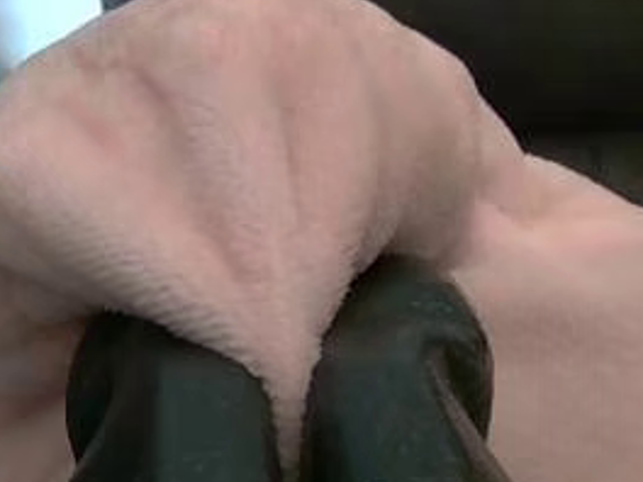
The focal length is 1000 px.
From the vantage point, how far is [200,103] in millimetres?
83

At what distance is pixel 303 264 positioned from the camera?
0.255ft

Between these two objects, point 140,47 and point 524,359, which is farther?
point 524,359

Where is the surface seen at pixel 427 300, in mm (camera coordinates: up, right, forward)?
(-5, 9, 87)

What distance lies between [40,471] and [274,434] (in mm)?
56

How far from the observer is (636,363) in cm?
11.2

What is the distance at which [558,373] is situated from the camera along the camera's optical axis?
111 millimetres

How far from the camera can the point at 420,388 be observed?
0.229ft

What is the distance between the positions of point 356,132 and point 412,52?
2.3 centimetres

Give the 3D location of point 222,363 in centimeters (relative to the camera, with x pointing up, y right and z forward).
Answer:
(-0.9, -0.7, 7.1)

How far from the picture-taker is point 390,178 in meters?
0.094

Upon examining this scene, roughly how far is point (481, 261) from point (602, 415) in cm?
2.3

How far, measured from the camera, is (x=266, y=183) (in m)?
0.080

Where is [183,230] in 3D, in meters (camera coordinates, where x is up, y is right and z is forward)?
(0.001, -0.011, 0.077)

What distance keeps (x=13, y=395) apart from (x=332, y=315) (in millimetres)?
53

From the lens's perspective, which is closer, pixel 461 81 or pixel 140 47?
pixel 140 47

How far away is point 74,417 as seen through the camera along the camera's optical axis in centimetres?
8.1

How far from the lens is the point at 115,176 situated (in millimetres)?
81

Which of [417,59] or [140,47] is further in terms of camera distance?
[417,59]

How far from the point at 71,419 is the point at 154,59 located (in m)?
0.032
